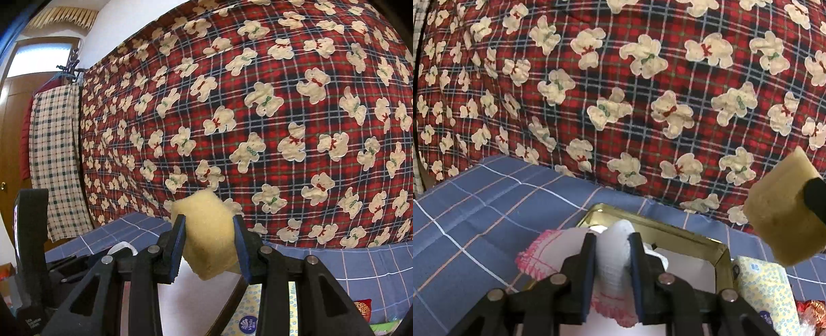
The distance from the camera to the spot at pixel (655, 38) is 27.2 cm.
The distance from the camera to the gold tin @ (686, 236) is 26.2 cm.
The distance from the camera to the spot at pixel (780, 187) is 9.9 cm.
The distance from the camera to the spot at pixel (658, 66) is 28.6 cm.
